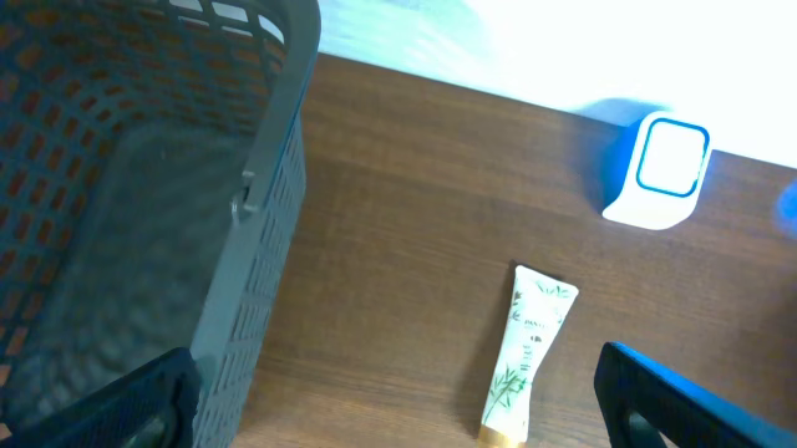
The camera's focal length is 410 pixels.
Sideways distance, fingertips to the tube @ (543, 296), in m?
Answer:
Right 0.171 m.
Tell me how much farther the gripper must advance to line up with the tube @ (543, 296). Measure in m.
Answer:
0.327 m.
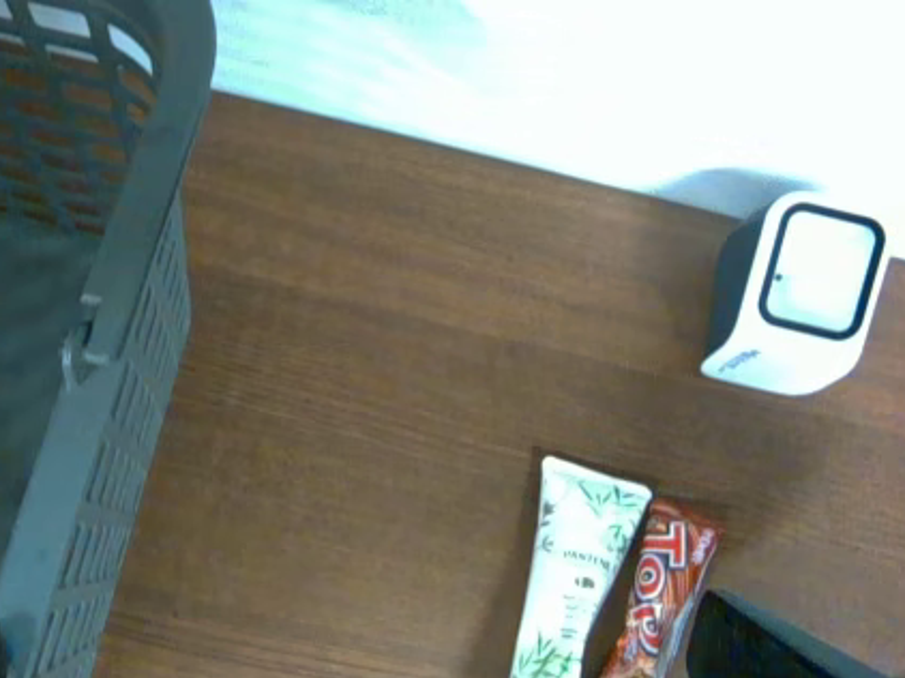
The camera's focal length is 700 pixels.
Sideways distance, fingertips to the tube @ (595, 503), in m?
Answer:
Right 0.169 m.
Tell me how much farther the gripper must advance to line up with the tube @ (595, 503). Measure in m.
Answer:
0.332 m.
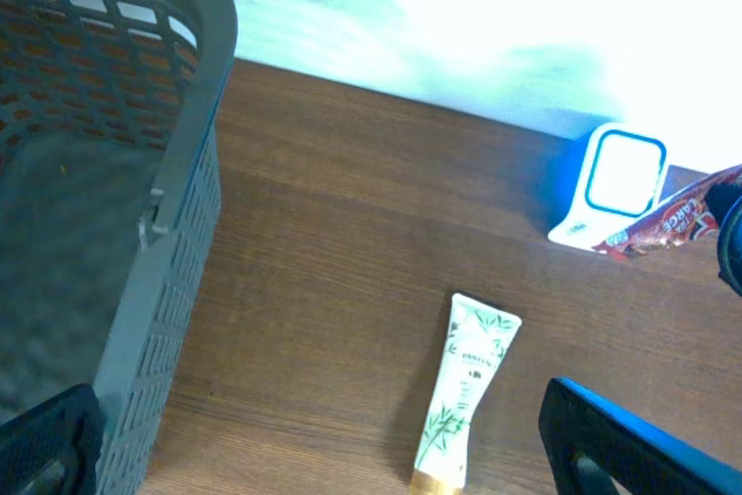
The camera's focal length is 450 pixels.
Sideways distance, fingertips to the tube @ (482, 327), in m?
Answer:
Right 0.171 m.
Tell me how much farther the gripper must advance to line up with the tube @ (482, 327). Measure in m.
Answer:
0.327 m.
